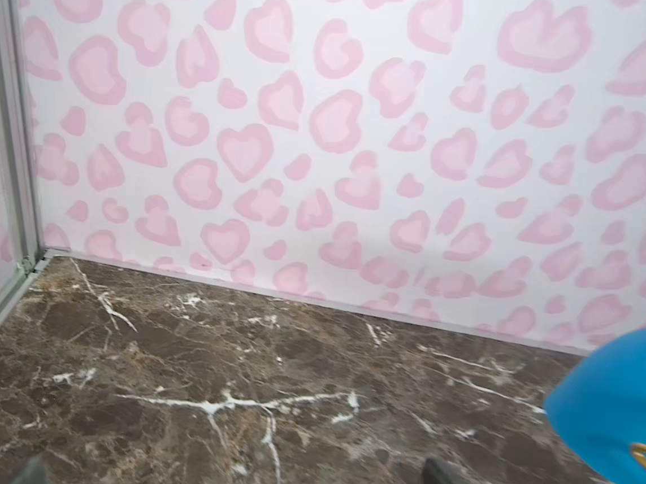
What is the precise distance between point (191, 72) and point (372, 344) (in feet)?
1.35

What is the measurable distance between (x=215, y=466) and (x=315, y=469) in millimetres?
101

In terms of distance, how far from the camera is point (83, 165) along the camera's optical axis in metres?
0.47

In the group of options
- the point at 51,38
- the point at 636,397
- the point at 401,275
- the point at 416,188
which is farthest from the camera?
the point at 401,275

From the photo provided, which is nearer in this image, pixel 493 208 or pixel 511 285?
pixel 493 208

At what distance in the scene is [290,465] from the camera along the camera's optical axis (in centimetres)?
37.2

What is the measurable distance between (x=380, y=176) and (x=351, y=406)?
0.28m

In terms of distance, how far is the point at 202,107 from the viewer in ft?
1.52

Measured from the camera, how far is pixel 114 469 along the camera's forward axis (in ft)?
0.98

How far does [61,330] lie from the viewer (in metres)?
0.39

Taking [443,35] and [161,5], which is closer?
[161,5]

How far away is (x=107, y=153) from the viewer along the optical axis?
46.7cm

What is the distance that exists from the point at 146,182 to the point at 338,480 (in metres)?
0.41

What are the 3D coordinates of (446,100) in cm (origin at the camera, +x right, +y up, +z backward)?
(14.0, 15.9, -52.1)

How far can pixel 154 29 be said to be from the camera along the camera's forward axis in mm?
414

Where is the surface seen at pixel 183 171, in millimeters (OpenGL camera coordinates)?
(-192, 91, -497)

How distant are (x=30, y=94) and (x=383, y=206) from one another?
1.600 ft

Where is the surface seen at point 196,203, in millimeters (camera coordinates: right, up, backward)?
(-182, 52, -522)

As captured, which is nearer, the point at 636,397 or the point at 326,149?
the point at 636,397

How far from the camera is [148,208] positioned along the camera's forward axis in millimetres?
512

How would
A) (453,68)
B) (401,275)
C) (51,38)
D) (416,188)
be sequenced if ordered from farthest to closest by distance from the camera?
(401,275), (416,188), (453,68), (51,38)

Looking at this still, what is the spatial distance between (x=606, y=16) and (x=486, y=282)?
12.95 inches

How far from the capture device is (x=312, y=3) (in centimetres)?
44.0
